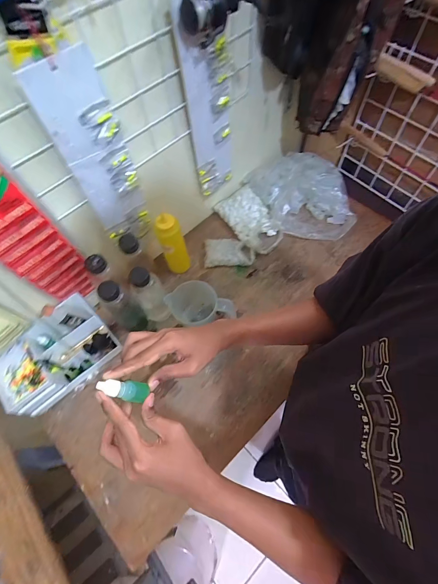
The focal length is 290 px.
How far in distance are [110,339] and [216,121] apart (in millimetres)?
528

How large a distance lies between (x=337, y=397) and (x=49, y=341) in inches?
24.16

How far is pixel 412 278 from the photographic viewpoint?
25.6 centimetres

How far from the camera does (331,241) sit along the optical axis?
0.785 meters

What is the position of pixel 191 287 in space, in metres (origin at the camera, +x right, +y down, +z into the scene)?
(-0.062, -0.010, 0.658)

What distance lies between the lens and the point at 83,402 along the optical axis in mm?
663

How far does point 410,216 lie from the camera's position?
27.0cm

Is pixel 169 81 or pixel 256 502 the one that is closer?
pixel 256 502

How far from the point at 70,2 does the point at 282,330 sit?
0.490 m

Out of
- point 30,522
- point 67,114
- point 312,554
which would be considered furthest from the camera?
point 30,522

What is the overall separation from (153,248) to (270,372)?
1.429 ft

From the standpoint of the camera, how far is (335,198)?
77.8 centimetres

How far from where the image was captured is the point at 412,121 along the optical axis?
0.665 meters

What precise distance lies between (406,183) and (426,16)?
0.339 meters

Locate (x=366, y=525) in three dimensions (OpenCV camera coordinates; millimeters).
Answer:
(128, 203, 253)

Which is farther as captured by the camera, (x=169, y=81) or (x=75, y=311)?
(x=75, y=311)

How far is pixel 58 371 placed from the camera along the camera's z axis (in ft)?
2.087

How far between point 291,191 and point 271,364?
471 millimetres

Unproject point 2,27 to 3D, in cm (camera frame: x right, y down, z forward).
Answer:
(-23.4, -28.6, 31.4)

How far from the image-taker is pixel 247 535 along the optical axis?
0.332 metres

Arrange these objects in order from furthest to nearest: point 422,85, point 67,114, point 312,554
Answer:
1. point 422,85
2. point 67,114
3. point 312,554

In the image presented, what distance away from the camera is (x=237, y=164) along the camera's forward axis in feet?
2.593

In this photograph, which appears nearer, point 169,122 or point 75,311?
point 169,122
